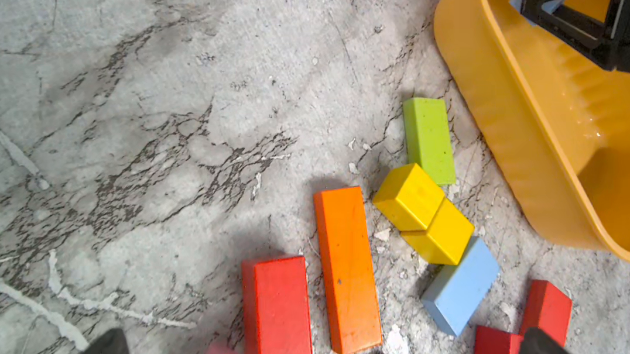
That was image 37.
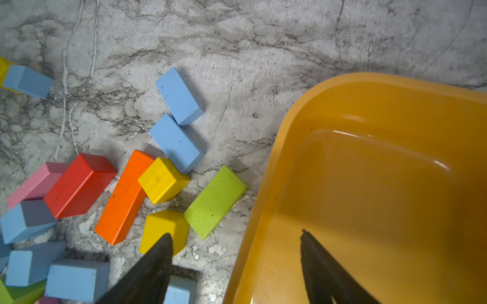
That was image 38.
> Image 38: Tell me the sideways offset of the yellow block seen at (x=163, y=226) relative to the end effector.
Left: 2.6 in
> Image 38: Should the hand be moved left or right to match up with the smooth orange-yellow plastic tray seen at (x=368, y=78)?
Right
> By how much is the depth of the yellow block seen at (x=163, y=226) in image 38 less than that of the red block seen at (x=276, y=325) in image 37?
1.7 in
